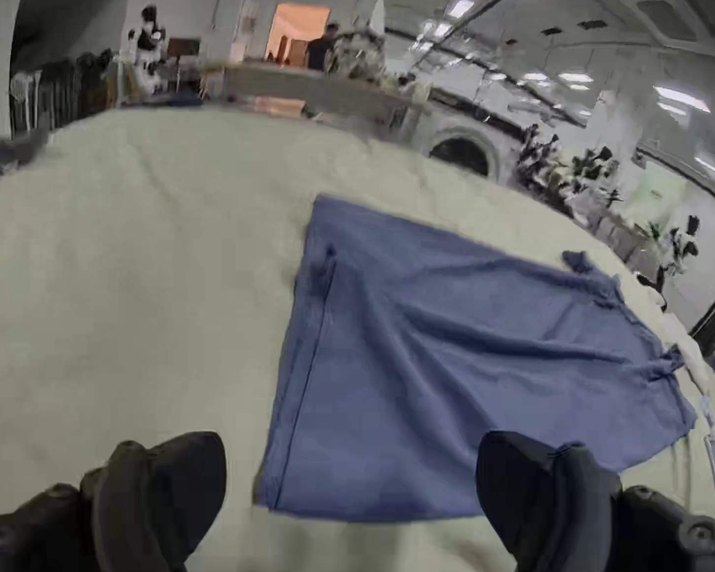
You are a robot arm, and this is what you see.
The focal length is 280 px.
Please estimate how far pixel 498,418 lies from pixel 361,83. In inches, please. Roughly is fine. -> 43
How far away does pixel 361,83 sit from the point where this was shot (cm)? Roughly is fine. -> 87
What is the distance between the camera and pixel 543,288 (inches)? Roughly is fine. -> 13
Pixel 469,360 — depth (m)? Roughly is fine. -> 0.21
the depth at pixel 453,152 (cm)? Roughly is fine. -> 132
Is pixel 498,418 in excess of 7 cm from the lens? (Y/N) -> Y
